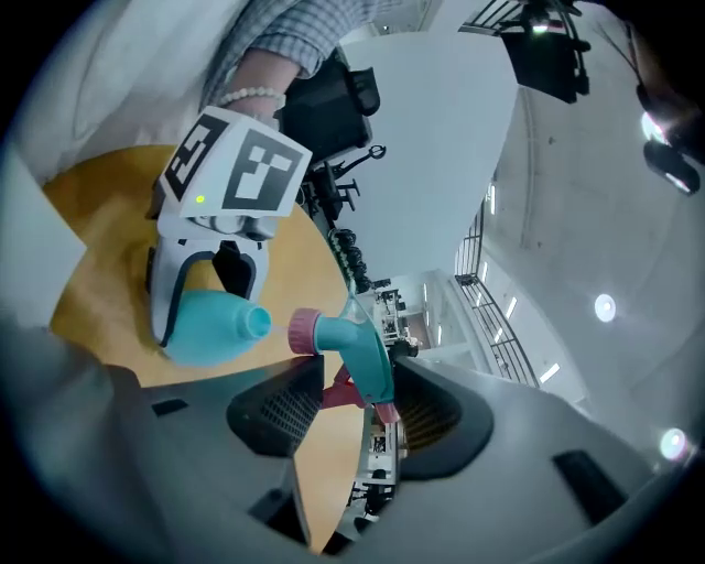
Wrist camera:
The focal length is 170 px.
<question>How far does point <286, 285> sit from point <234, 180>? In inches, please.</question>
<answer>12.1 inches</answer>
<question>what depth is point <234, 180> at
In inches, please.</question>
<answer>2.7 inches</answer>
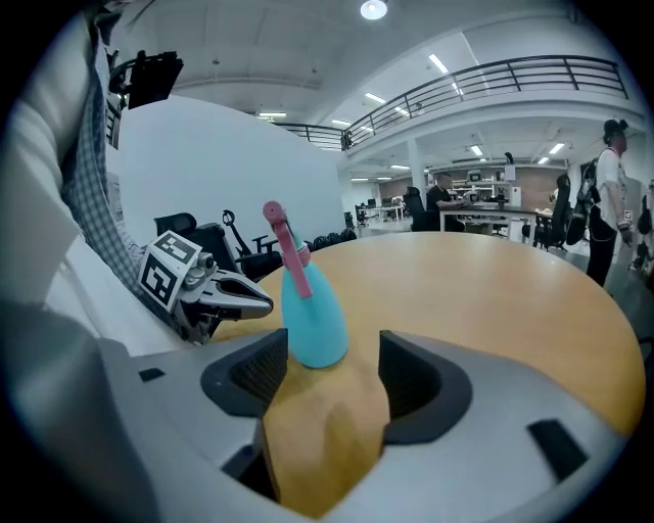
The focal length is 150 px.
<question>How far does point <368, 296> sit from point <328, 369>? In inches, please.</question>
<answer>6.7 inches</answer>
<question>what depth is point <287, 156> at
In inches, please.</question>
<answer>97.5 inches</answer>
